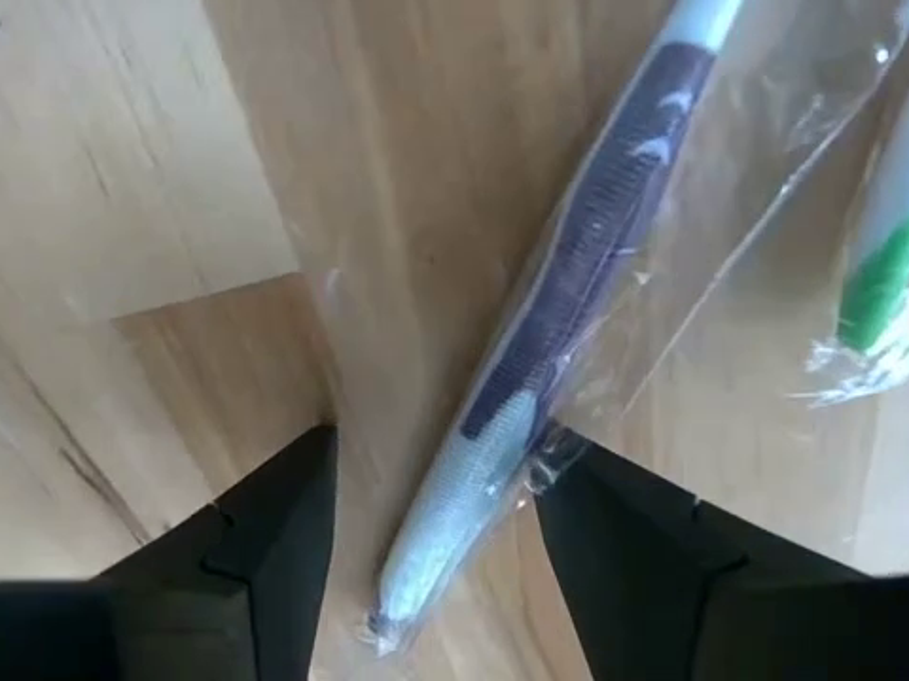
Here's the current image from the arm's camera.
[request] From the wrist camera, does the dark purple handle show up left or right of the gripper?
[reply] From what I can see, right.
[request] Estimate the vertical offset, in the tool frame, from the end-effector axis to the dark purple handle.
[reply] Looks like 4.4 centimetres up.
